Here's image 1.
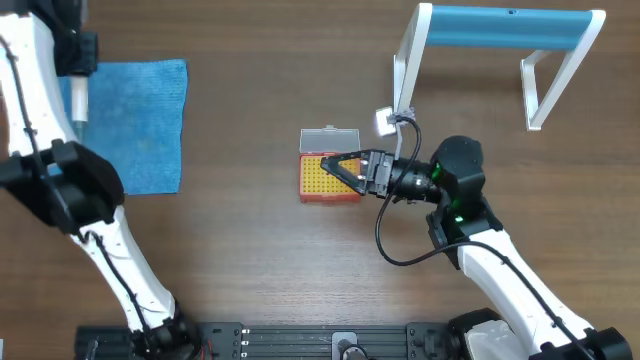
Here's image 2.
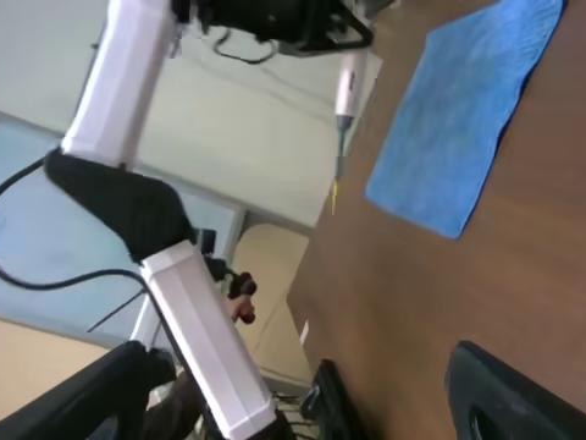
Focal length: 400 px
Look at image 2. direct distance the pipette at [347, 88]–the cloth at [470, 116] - 0.159 m
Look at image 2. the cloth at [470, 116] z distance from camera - 0.492 m
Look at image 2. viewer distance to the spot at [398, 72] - 0.772 m
